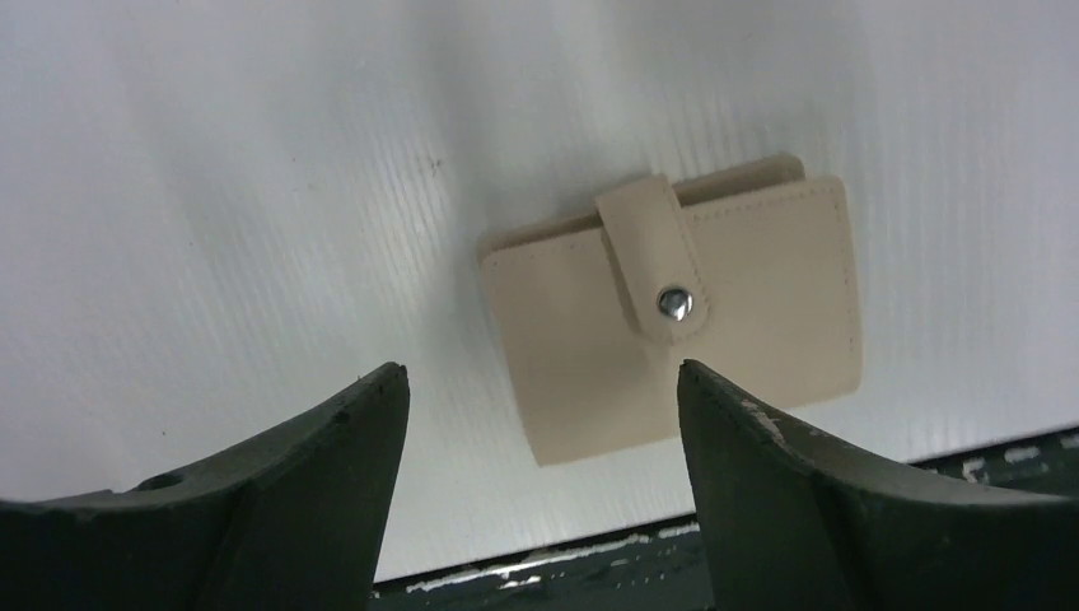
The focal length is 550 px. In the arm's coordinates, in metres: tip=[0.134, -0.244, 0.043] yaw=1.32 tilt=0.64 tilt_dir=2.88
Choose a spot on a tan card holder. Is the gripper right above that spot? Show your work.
Tan card holder: pixel (703, 274)
Spot straight below the gripper: (541, 353)
Error right in the picture ≈ 0.046 m
Error up in the picture ≈ 0.024 m
Picture right, in the arm's axes = (cos(yaw), sin(yaw)) = (cos(1.32), sin(1.32)) = (0.248, 0.969)
Picture up, in the arm's axes = (-sin(yaw), cos(yaw)) = (-0.969, 0.248)
Move = error right × picture right + error up × picture up = 0.046 × (0.248, 0.969) + 0.024 × (-0.969, 0.248) = (-0.012, 0.051) m
Target = tip + move = (0.134, -0.244) + (-0.012, 0.051) = (0.122, -0.193) m
Length of the move = √((-0.012)² + 0.051²) = 0.052 m
Lined up (within 0.02 m)? 0.052 ≥ 0.02, so no
